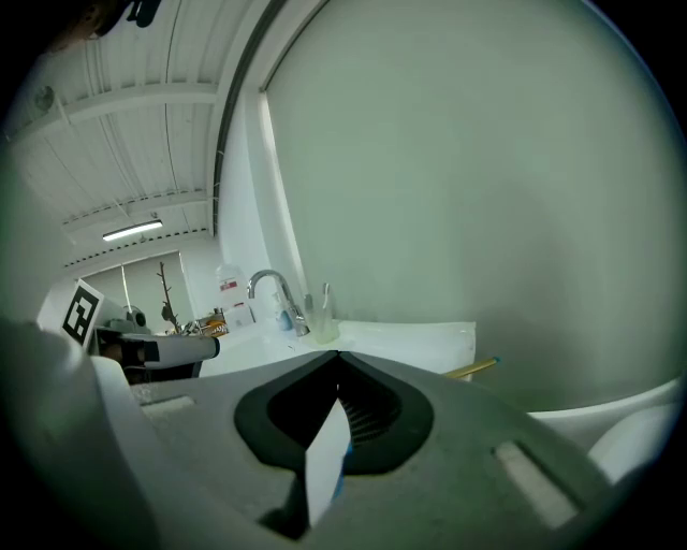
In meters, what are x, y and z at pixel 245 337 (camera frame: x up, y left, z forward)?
(-0.307, 0.463, 0.682)

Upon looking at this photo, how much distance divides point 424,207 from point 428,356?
13.25 inches

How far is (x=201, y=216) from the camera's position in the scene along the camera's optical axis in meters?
2.54

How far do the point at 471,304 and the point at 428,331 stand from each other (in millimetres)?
139

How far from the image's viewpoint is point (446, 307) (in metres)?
0.37

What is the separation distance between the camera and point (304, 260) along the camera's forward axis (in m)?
0.81

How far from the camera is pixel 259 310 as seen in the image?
1.24m

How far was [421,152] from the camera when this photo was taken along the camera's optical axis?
318mm

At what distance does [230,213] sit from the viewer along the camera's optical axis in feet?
4.52

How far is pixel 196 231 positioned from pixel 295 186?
12.801 ft

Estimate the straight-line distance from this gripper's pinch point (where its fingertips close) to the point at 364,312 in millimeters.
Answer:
494

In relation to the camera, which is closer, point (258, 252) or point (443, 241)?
point (443, 241)

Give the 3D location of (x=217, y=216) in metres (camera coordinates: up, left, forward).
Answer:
(1.083, 2.337, 2.515)

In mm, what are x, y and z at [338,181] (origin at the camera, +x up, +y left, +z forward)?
(329, 11, 527)

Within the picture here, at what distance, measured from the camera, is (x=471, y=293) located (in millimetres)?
317

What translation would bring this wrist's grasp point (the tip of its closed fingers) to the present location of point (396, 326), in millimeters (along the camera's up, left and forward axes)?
(-70, -136, 254)

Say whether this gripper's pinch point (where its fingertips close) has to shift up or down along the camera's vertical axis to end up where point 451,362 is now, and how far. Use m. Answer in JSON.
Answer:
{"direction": "down", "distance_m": 0.106}

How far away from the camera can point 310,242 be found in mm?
728

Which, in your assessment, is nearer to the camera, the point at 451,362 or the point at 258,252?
the point at 451,362

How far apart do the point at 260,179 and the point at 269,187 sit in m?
0.07

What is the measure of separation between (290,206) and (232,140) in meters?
1.08

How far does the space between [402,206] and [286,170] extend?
70.0 cm

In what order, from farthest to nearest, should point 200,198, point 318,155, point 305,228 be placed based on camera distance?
point 200,198, point 305,228, point 318,155

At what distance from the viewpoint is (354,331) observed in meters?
0.44

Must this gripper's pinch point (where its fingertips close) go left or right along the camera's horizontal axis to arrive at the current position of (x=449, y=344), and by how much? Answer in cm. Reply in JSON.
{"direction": "right", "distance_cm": 20.9}

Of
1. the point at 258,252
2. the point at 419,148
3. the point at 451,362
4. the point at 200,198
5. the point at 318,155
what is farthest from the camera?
the point at 200,198

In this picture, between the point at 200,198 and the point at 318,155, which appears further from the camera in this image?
the point at 200,198
